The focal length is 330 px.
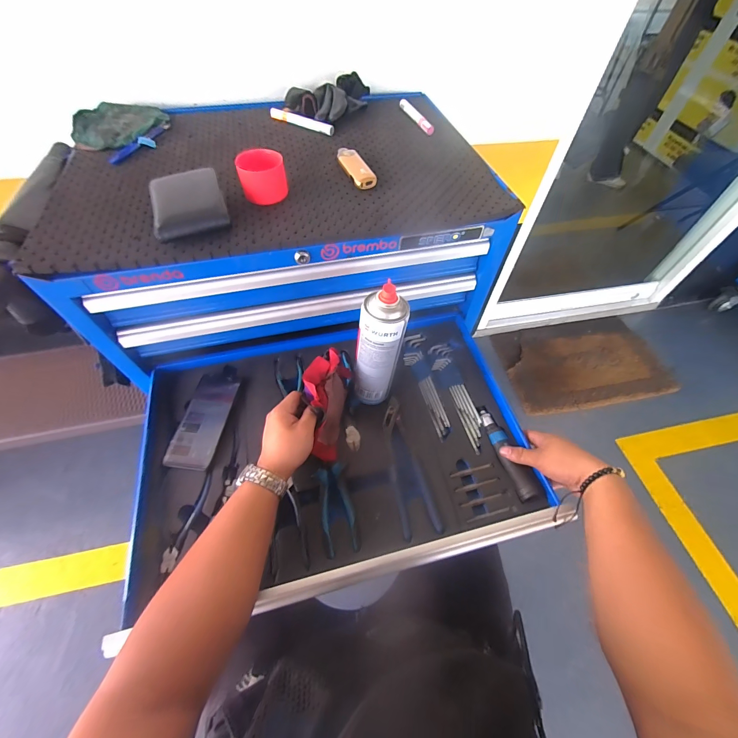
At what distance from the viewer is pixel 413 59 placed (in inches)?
41.52

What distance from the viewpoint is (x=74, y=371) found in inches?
46.43

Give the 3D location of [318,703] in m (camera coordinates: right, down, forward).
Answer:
(-0.033, 0.220, 0.219)

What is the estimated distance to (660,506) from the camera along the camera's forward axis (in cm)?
116.6

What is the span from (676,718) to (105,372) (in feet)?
3.08

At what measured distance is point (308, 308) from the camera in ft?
2.06

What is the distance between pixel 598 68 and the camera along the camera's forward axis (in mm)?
787

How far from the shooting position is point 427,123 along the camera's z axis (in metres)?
0.62

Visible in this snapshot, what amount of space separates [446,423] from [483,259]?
0.968 feet

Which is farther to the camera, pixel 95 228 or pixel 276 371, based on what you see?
pixel 276 371

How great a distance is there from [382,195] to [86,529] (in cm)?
147.2

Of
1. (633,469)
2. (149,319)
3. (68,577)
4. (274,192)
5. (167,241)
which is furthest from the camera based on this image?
(633,469)

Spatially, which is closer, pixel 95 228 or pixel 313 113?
pixel 95 228

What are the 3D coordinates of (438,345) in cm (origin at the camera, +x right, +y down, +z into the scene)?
(14.0, -4.7, 66.5)

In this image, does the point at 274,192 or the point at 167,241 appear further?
the point at 274,192

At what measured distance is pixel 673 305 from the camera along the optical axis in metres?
1.81

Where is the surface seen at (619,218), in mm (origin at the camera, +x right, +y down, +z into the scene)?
(1422, -857, 1895)

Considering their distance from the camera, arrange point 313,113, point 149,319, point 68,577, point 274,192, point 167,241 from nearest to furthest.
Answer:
point 167,241 → point 274,192 → point 149,319 → point 313,113 → point 68,577

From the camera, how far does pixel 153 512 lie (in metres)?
0.48

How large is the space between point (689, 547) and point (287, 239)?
1519mm

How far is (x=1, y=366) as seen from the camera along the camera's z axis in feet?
3.31

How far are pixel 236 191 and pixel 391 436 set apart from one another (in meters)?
0.45

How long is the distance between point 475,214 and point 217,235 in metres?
0.36
